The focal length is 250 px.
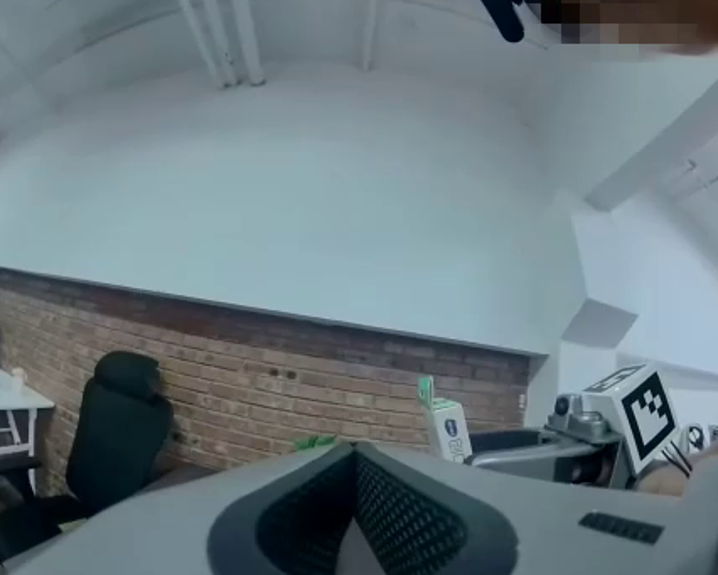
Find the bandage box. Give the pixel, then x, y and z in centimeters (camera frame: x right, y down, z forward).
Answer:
(449, 427), at (6.6, 10.0, 16.2)

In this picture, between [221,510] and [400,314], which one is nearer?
[221,510]

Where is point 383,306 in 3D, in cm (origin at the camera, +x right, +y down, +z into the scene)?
(9.1, 6.8, 94.1)

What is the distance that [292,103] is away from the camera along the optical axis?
1.254 m

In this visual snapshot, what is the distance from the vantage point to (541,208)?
118.3cm

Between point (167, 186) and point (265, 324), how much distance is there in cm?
86.1

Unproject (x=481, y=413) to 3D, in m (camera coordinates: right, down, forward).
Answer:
(0.542, 0.544, 0.974)

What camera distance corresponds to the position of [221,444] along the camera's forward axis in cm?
84.3

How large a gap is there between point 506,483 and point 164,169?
1609 millimetres

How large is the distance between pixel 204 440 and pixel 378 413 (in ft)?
2.432

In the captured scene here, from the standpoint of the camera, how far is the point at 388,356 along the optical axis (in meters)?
1.020

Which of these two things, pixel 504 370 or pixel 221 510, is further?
pixel 504 370

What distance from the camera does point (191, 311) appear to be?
3.284ft

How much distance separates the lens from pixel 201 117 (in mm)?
1197

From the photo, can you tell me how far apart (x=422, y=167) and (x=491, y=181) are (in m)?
0.372

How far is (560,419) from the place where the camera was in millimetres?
189

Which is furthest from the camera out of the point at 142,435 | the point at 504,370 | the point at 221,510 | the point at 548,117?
the point at 548,117

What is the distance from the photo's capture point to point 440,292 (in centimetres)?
97.9
